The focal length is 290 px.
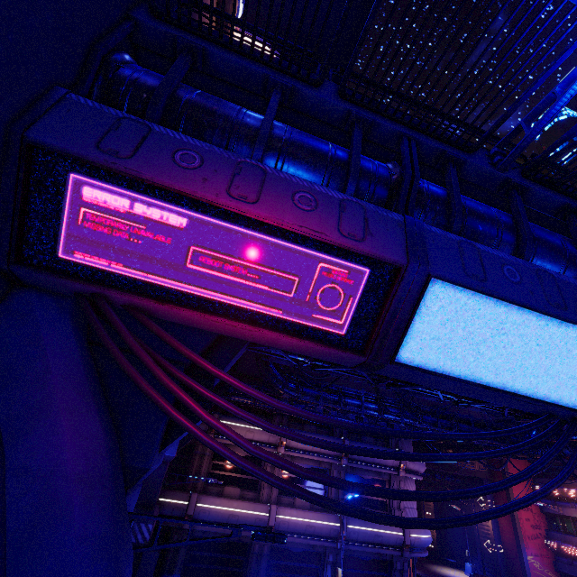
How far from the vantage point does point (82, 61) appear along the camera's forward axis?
12.4ft

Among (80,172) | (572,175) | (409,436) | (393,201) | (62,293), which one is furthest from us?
(572,175)

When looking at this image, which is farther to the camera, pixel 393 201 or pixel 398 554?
pixel 398 554

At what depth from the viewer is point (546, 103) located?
16.6 ft

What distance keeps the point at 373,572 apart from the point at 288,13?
6864 centimetres

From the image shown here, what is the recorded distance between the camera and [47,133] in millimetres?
3143

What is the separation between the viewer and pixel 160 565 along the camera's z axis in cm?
1658

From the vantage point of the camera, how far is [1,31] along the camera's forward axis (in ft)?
8.79

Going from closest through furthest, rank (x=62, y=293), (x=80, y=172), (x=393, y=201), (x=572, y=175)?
(x=80, y=172) → (x=62, y=293) → (x=393, y=201) → (x=572, y=175)

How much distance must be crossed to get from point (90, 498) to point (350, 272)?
3.96 m

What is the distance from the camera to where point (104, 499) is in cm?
324

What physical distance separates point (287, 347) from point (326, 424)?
3.78 feet

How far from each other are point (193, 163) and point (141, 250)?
125cm

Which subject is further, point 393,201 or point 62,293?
point 393,201

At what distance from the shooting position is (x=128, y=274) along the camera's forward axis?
361cm

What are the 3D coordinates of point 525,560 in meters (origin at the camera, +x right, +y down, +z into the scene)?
(23.11, 26.54, 28.17)

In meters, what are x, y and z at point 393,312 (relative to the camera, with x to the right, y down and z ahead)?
(1.47, 0.33, 4.04)

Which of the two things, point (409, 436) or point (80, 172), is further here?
point (409, 436)

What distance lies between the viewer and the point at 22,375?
10.9ft

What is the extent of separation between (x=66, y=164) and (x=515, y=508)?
23.9 feet

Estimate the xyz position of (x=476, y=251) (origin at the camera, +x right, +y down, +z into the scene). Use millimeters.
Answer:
(2917, -567, 4477)

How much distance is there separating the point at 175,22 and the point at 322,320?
5212 millimetres

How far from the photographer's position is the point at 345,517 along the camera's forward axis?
19.5 m
